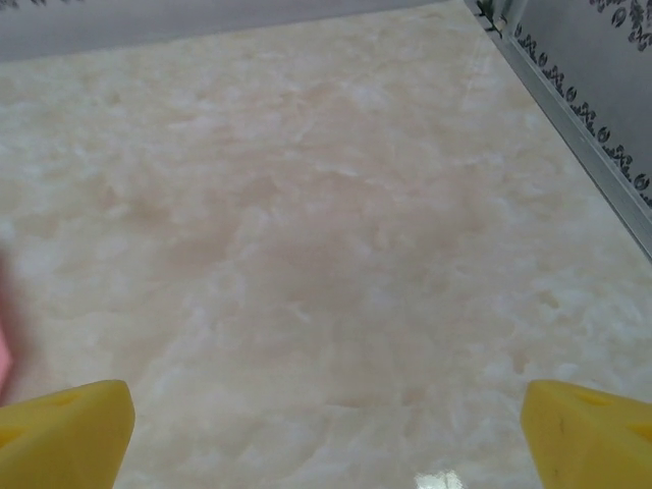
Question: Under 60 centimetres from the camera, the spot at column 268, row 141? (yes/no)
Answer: Yes.

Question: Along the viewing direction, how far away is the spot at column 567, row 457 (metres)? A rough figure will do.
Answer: Maybe 0.08 metres.

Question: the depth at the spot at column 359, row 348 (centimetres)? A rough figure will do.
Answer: The spot at column 359, row 348 sits about 24 centimetres away.

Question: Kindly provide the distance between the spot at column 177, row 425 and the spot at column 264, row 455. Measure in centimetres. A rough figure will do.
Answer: 5 centimetres

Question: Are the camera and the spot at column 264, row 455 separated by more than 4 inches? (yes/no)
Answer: Yes.

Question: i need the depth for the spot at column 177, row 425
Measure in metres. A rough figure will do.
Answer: The camera is 0.22 metres from the spot at column 177, row 425.

